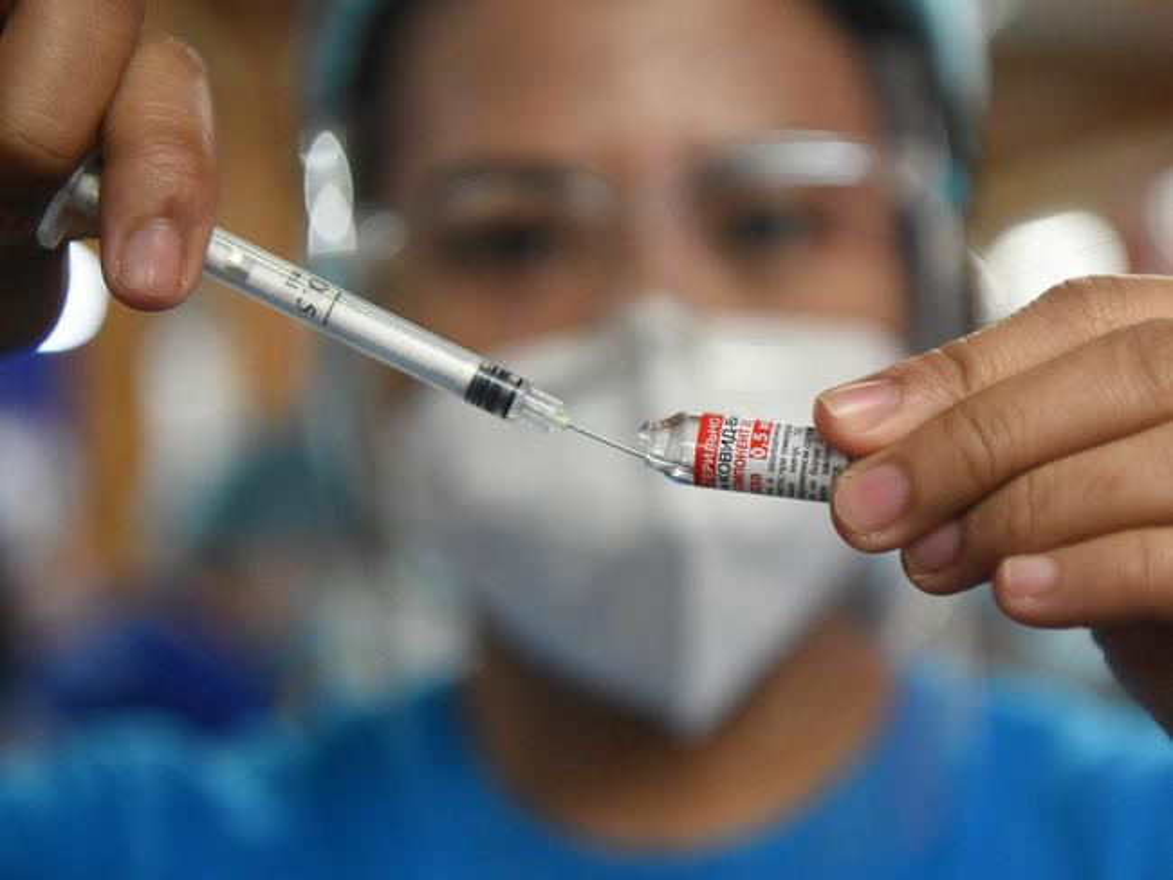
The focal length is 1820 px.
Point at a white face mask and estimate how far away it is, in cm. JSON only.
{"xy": [621, 520], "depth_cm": 53.0}
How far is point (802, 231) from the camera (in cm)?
57.6
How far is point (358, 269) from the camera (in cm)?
62.3
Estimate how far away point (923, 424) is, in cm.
37.7
